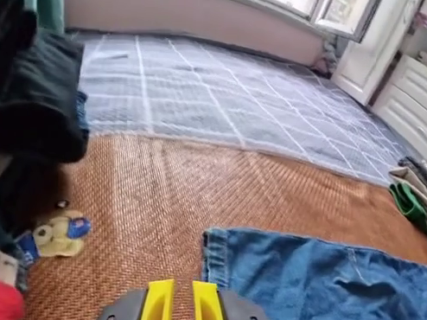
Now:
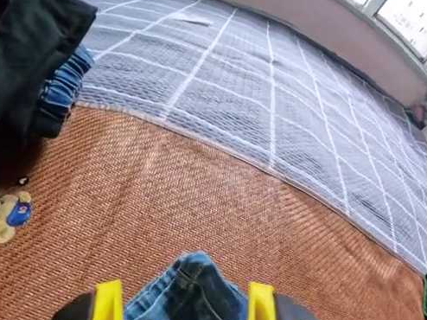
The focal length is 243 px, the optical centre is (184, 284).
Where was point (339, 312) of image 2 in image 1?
[346, 230]
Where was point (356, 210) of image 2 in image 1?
[315, 158]
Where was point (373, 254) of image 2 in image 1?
[345, 184]
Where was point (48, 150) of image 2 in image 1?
[72, 176]
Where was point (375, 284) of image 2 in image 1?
[357, 204]
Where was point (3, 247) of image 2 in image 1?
[78, 257]
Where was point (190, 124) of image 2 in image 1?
[172, 130]
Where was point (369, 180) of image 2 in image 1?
[311, 134]
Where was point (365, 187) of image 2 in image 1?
[312, 139]
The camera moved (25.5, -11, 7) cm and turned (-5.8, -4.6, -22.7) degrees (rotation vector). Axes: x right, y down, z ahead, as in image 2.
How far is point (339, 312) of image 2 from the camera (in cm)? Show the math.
Match in image 1: (346, 230)
Lens distortion: too large to triangulate
Depth ≈ 71.0 cm
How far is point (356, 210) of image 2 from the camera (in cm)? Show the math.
Match in image 1: (315, 158)
Lens distortion: too large to triangulate
Depth ≈ 92.8 cm
